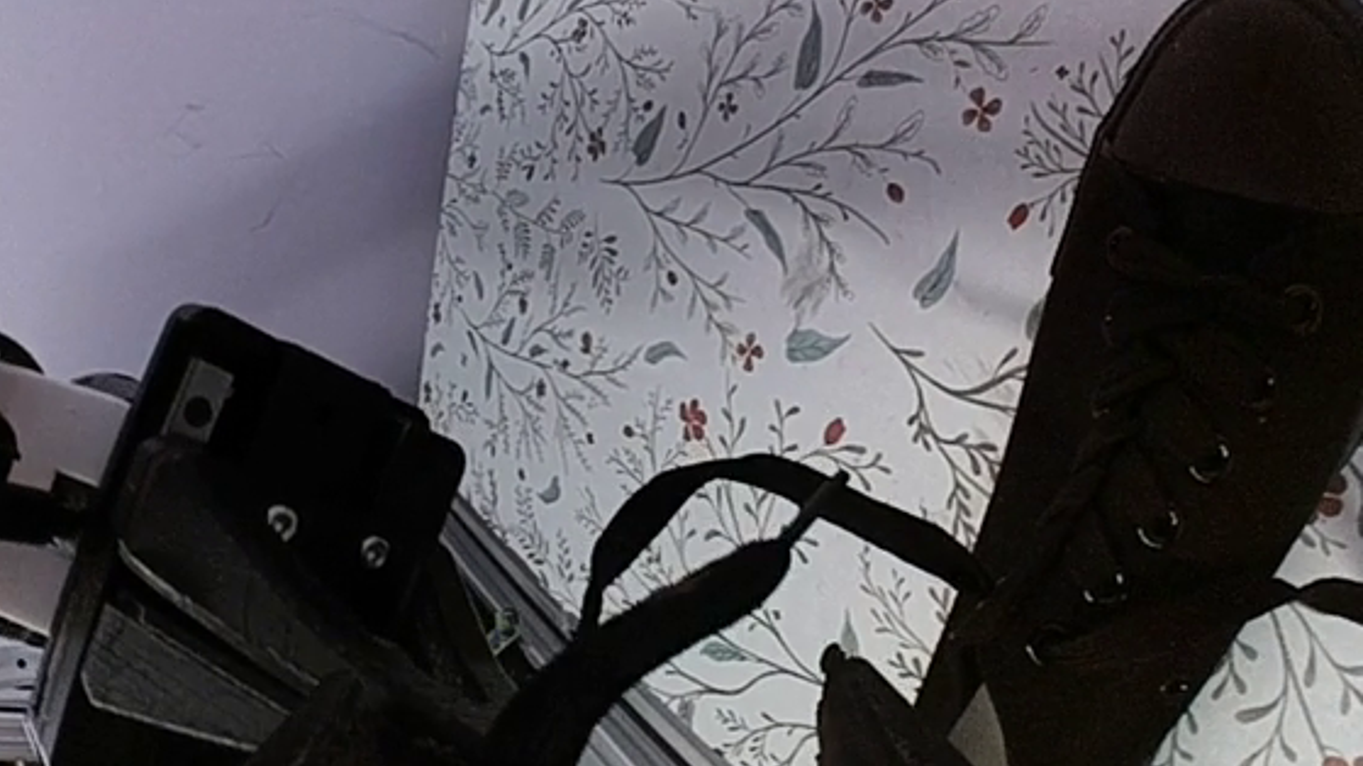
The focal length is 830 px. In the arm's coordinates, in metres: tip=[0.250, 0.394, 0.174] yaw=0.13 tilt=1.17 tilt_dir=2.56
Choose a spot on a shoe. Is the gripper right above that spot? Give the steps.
Shoe: at (1193, 396)
Spot straight below the gripper: (597, 708)
Gap right in the picture ≈ 0.031 m
Gap up in the picture ≈ 0.034 m
Picture right, in the arm's axes = (cos(yaw), sin(yaw)) = (cos(0.13), sin(0.13)) = (0.992, 0.130)
Picture up, in the arm's axes = (-sin(yaw), cos(yaw)) = (-0.130, 0.992)
Move = gap right × picture right + gap up × picture up = 0.031 × (0.992, 0.130) + 0.034 × (-0.130, 0.992) = (0.026, 0.038) m
New position = tip + move = (0.250, 0.394) + (0.026, 0.038) = (0.276, 0.432) m
Distance to move = √(0.026² + 0.038²) = 0.046 m
Lined up (within 0.02 m)? 0.046 ≥ 0.02, so no
